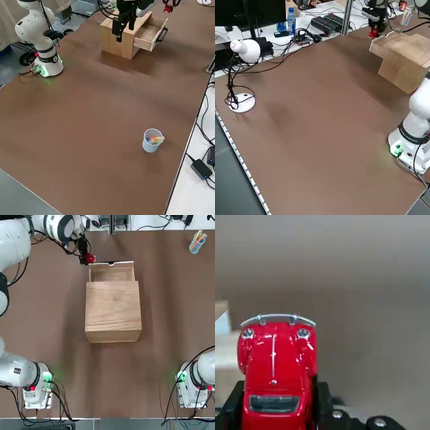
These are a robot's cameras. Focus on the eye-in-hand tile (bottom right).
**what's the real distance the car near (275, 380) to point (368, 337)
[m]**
The vector from the car near (275, 380) to point (368, 337) has a length of 0.298 meters.

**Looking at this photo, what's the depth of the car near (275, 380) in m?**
From the viewpoint of this photo, the car near (275, 380) is 0.123 meters away.

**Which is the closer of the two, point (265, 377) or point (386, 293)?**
In the comparison between point (265, 377) and point (386, 293), the closer to the camera is point (265, 377).

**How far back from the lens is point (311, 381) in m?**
The photo places point (311, 381) at a depth of 0.136 meters.

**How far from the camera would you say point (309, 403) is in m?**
The photo places point (309, 403) at a depth of 0.126 meters.

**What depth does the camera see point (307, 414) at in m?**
The camera is separated from point (307, 414) by 0.124 meters.

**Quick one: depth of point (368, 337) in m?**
The z-distance from the camera to point (368, 337) is 0.404 meters.

